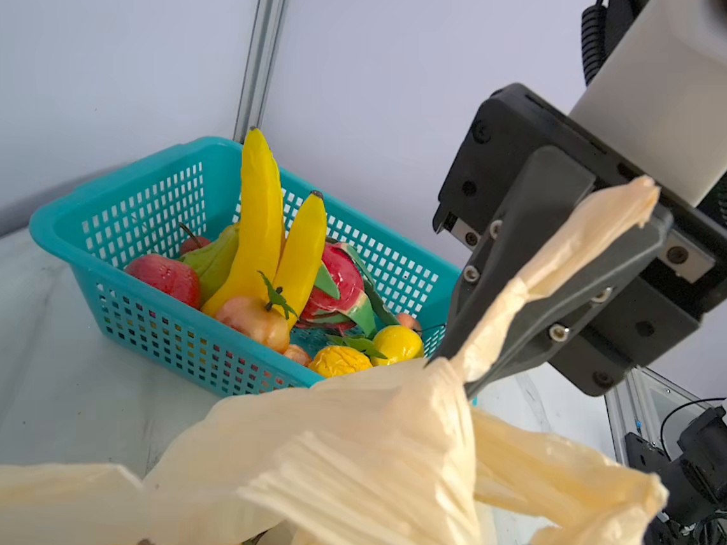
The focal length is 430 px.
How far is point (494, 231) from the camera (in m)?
0.135
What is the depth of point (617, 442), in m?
0.603
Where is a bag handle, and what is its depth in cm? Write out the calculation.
Position in the image: (611, 210)
Edge pixels: (451, 362), (650, 178)
Apparent size = √((650 - 451)² + (362 - 178)²) = 271 px
Actual size ≈ 6.8 cm
Depth = focal length × actual size / apparent size = 430 × 6.8 / 271 = 10.8 cm
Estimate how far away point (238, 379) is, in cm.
35.4
